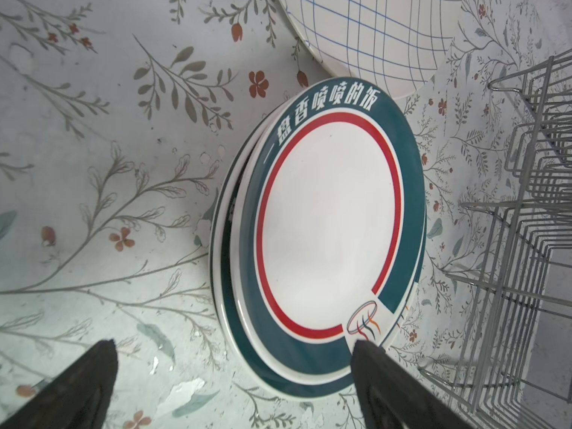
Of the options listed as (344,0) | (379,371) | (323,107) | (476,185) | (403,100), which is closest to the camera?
(379,371)

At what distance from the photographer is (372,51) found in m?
0.22

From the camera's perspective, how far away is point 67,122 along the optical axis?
10.2cm

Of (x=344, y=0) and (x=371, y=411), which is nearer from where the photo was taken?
(x=371, y=411)

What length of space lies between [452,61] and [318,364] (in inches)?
12.75

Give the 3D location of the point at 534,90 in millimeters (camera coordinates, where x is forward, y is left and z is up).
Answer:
(412, -329, 158)

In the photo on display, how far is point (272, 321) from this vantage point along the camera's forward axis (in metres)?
0.15

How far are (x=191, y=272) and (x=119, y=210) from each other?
5.3cm

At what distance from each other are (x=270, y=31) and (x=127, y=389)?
0.730 ft

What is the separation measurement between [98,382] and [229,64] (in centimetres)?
15.8

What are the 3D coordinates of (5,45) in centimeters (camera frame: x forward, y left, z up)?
(8.6, 11.9, 6.8)

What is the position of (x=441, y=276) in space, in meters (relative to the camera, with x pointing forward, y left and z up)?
(0.344, -0.181, -0.069)

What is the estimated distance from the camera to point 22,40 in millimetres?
89

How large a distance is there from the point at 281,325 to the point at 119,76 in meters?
0.16

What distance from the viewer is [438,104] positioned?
0.994ft

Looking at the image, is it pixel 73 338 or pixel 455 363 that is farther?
pixel 455 363

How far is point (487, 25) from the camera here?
0.35 meters

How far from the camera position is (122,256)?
0.12m

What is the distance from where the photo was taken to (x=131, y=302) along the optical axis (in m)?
0.13

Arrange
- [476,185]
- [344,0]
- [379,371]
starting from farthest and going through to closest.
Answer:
[476,185] → [344,0] → [379,371]

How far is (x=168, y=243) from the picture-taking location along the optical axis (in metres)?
0.14

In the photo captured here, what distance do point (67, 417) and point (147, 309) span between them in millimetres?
84

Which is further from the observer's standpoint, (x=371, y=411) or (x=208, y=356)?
(x=208, y=356)
